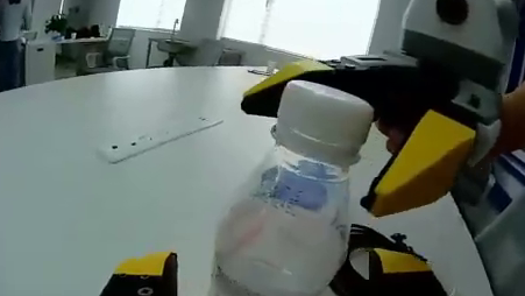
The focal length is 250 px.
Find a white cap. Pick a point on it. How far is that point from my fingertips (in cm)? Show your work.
Where the fingertips would meet: pixel (268, 240), depth ≈ 12.4 cm
White cap: pixel (323, 115), depth ≈ 6.9 cm
Ahead = object depth - fingertip depth = 6.9 - 12.4 = -5.5 cm
Right of the fingertips ≈ 1.7 cm
Down from the fingertips ≈ -5.9 cm
Straight-line distance = sqrt(ahead^2 + right^2 + down^2) = sqrt((-5.5)^2 + 1.7^2 + (-5.9)^2) = 8.2 cm
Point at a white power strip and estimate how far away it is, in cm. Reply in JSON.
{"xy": [156, 140], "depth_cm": 39.1}
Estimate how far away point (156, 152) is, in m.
0.36
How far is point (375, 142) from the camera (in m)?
0.71
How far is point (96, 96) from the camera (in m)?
0.52
